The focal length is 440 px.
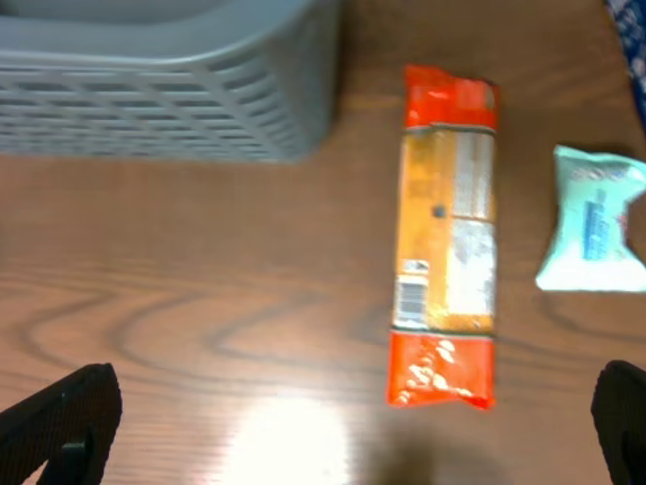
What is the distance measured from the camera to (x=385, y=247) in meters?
0.41

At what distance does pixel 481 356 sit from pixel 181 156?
0.32 metres

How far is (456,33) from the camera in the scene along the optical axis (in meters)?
0.42

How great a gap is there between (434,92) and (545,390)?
0.29 meters

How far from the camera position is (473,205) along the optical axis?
1.214 feet

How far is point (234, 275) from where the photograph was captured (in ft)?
1.40

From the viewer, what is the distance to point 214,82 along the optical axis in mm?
211

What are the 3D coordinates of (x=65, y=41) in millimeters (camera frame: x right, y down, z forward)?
(-95, -74, 168)

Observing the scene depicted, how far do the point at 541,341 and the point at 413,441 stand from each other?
0.476 feet

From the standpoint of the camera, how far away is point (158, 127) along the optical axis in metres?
0.30

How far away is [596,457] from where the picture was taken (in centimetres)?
35.8

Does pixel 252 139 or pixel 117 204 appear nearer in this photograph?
pixel 252 139

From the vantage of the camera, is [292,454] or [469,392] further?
[292,454]

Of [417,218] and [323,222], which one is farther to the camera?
[323,222]

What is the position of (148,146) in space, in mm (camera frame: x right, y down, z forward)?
(-138, -77, 360)

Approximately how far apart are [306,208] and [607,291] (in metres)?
0.29

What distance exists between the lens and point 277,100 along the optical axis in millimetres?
252

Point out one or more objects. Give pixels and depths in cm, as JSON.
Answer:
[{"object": "container", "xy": [123, 81], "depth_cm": 21.6}, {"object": "small teal packet", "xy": [595, 222], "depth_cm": 34.2}]
